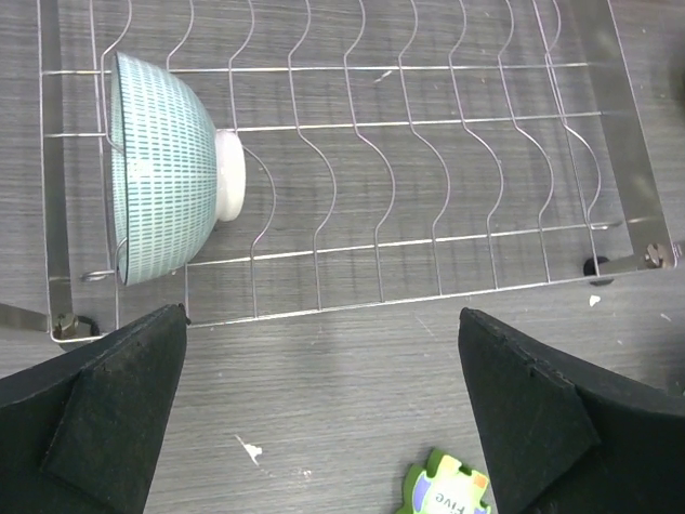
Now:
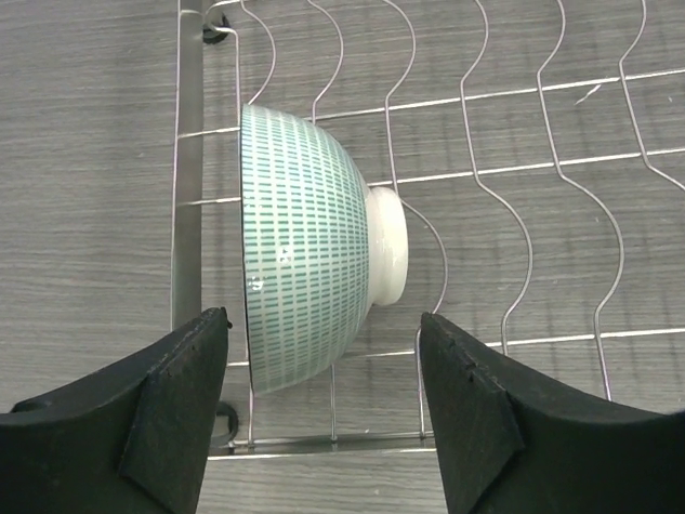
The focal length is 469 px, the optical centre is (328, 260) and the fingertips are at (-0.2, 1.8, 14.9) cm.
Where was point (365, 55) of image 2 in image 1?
[211, 19]
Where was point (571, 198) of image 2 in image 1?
[368, 153]
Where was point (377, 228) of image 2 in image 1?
[220, 164]
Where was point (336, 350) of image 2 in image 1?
[185, 263]
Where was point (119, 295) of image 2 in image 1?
out of view
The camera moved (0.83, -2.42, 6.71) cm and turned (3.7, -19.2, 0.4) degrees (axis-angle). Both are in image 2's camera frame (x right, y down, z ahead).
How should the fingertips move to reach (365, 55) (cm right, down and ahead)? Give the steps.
In image 1: (211, 19)
Lens distortion: small
Without the rotation = (211, 19) rotated by (-3.7, 19.2, -0.4) degrees = (370, 62)
Disparity in y = 62 - 55 = 7 px, too small to triangulate
Estimated depth: about 30.3 cm
Right of the camera = (x - centre x) * depth / focal length = (365 - 328) * 30.3 / 469 = 2.4 cm
Down from the camera = (y - centre y) * depth / focal length = (55 - 260) * 30.3 / 469 = -13.2 cm
Offset = (right, down, depth) - fingertips = (2.4, -13.2, 30.3) - (-0.2, 1.8, 14.9) = (2.6, -15.0, 15.4) cm
Between the fingers? no
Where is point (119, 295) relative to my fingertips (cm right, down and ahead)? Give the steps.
In image 1: out of view, so can't triangulate
Estimated depth: about 28.9 cm
Right of the camera = (x - centre x) * depth / focal length = (119 - 328) * 28.9 / 469 = -12.9 cm
Down from the camera = (y - centre y) * depth / focal length = (295 - 260) * 28.9 / 469 = 2.2 cm
Offset = (right, down, depth) - fingertips = (-12.9, 2.2, 28.9) - (-0.2, 1.8, 14.9) = (-12.7, 0.4, 14.0) cm
Between the fingers? no
